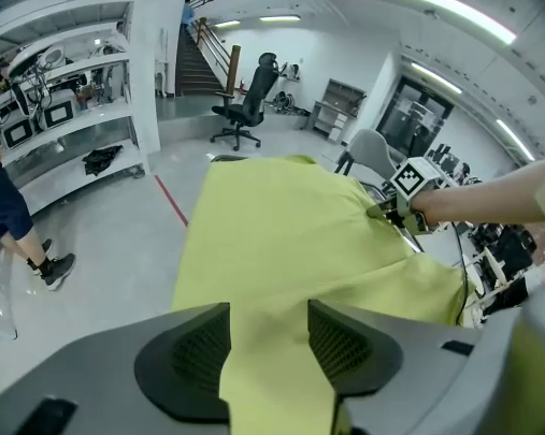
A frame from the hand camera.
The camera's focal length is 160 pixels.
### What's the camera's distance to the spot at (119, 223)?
I'd say 88.0 cm.

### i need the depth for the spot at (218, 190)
The spot at (218, 190) sits about 34.0 cm away.

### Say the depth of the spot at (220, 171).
Maybe 39.2 cm.

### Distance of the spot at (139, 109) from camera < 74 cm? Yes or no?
no

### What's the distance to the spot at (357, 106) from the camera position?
Maybe 289.2 cm.

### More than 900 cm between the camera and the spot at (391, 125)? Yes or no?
no

